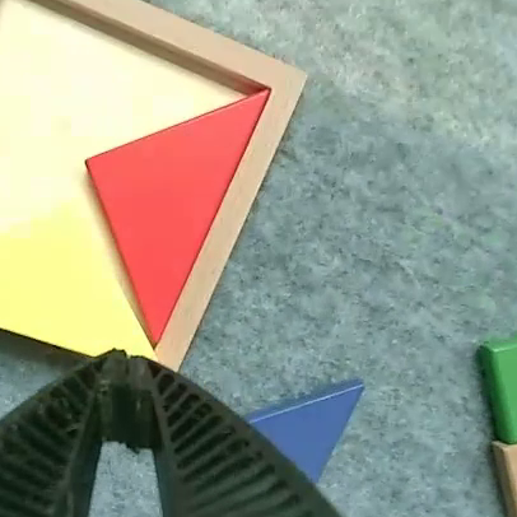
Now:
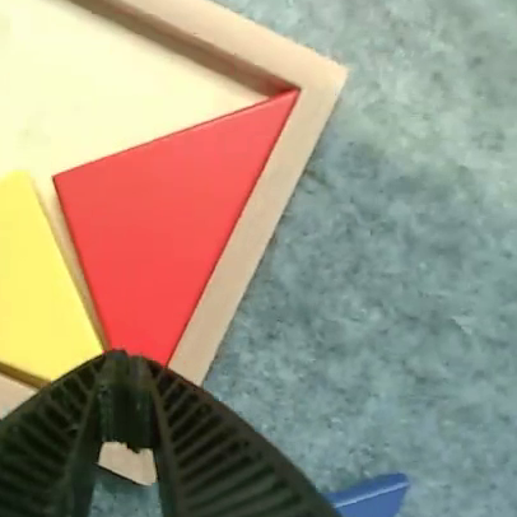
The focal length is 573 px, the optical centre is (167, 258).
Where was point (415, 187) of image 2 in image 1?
[364, 160]
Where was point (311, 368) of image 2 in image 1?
[288, 301]
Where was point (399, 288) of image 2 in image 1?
[354, 239]
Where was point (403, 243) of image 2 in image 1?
[357, 204]
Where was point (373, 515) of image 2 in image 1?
[337, 409]
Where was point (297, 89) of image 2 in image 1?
[268, 89]
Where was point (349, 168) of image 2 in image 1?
[313, 147]
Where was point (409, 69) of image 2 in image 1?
[356, 69]
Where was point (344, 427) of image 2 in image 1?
[315, 346]
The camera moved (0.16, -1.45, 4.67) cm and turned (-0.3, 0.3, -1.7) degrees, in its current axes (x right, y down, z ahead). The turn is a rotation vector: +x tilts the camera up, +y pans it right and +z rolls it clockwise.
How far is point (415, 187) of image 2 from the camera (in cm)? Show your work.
Same point in image 1: (364, 160)
Lens distortion: small
Corrected for the turn = (364, 160) rotated by (0.3, -0.3, 1.7) degrees = (364, 163)
Shift in x = 364 − 415 = -51 px
Pixels from centre = 364 − 167 = 197 px
Depth = (focal length × move right − pixels from centre × move ahead) / shift = (573 × 0.16 − 197 × 4.67) / (-51) = (91.68 − 919.99) / (-51) = -828.31 / (-51) = 16.2 cm
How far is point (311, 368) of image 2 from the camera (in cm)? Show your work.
Same point in image 1: (288, 301)
Lens distortion: small
Corrected for the turn = (288, 301) rotated by (0.3, -0.3, 1.7) degrees = (284, 301)
Shift in y = 301 − 368 = -67 px
Pixels from centre = 301 − 258 = 43 px
Depth = (focal length × move down − pixels from centre × move ahead) / shift = (573 × (-1.45) − 43 × 4.67) / (-67) = (-830.85 − 200.81) / (-67) = -1031.66 / (-67) = 15.4 cm
